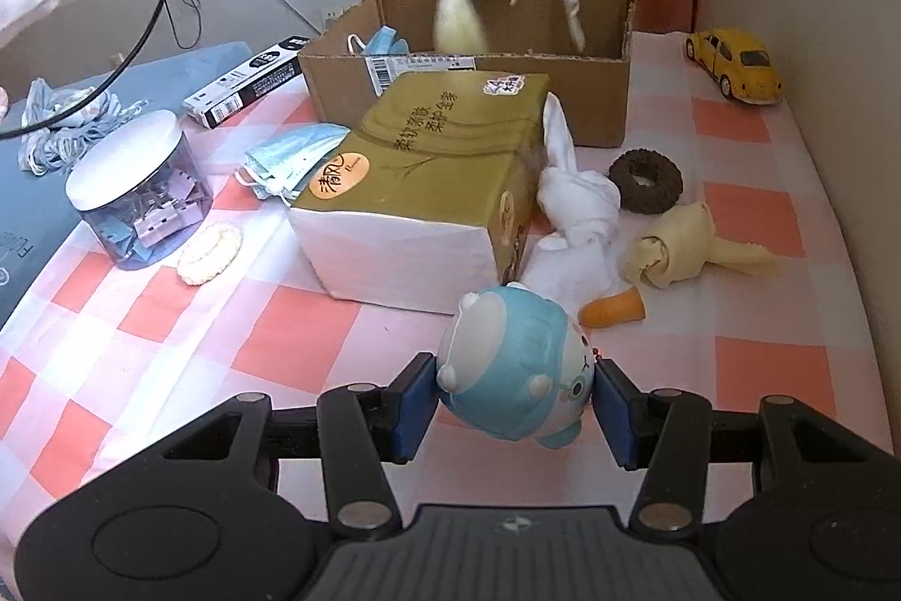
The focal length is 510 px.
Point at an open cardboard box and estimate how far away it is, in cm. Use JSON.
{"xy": [606, 92], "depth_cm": 29.0}
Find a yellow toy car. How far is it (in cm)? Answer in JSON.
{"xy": [737, 64], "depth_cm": 34.7}
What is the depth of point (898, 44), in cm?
18.8
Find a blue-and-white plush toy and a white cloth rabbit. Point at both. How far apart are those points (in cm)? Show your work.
Blue-and-white plush toy: at (517, 369), depth ≈ 12.3 cm
White cloth rabbit: at (576, 198), depth ≈ 23.9 cm
Offset across the image ≈ 6.0 cm
Depth offset = 23.9 - 12.3 = 11.6 cm
Distance = √(offset across the image² + depth offset²) = √(6.0² + 11.6²) = 13.1 cm
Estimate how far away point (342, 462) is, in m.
0.070
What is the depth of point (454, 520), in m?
0.055
